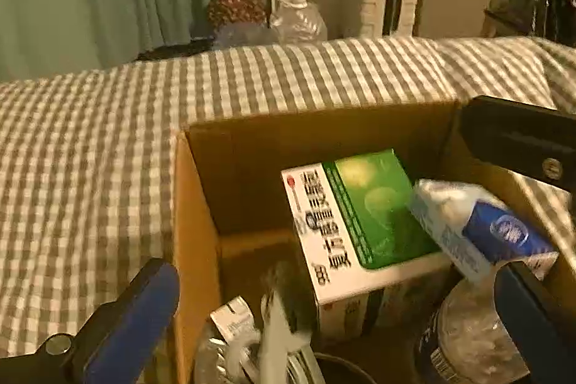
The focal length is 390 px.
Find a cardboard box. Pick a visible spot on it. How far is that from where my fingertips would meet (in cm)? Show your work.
Where the fingertips would meet: pixel (336, 256), depth ≈ 13.1 cm
Cardboard box: pixel (373, 266), depth ≈ 19.5 cm
Ahead = object depth − fingertip depth = 19.5 − 13.1 = 6.4 cm
Right of the fingertips ≈ 1.9 cm
Down from the fingertips ≈ 2.3 cm
Total distance = √(ahead² + right² + down²) = √(6.4² + 1.9² + 2.3²) = 7.1 cm
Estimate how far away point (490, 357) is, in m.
0.157
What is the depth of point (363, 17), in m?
1.697
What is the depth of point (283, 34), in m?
1.446
